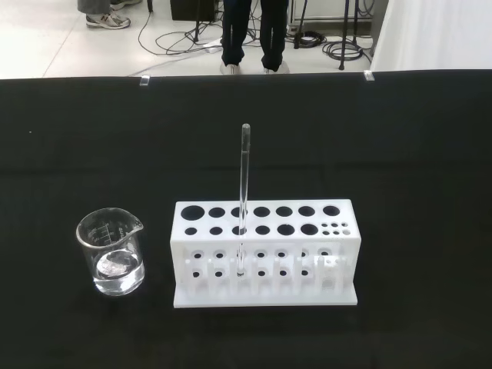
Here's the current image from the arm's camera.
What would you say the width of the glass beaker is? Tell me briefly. To fit around the glass beaker, the fingers should spread 6 cm.
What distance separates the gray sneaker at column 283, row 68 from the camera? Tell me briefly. The gray sneaker at column 283, row 68 appears at a camera distance of 250 cm.
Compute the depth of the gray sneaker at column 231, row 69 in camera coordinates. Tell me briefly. Looking through the camera, the gray sneaker at column 231, row 69 is about 254 cm away.
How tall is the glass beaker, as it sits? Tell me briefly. In this pose, the height of the glass beaker is 10 cm.
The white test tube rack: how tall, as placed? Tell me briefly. The white test tube rack rises 9 cm from the tabletop.
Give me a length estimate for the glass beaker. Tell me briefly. The longest measurement of the glass beaker is around 11 cm.
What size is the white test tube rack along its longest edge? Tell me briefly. The real-world length of the white test tube rack comes to approximately 23 cm.
